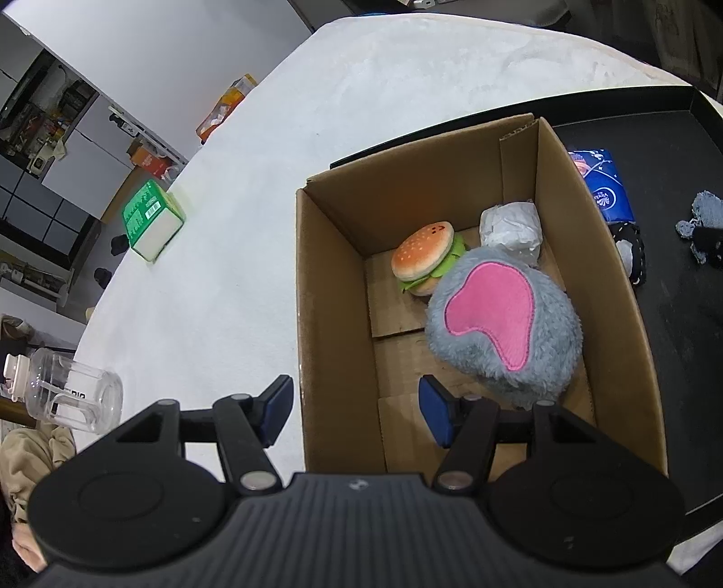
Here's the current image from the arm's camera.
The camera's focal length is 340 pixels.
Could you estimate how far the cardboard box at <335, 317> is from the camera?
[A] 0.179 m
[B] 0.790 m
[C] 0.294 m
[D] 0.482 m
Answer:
A
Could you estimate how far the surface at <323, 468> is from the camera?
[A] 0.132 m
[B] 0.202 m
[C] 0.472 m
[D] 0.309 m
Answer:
A
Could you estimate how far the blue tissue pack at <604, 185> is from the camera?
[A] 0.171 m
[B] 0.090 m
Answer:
A
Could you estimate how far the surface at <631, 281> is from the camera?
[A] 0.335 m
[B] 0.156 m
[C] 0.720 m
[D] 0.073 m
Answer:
B
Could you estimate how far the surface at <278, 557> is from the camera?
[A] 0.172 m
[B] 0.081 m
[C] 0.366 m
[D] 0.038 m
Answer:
D
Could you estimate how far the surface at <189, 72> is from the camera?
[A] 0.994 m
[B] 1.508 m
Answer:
A
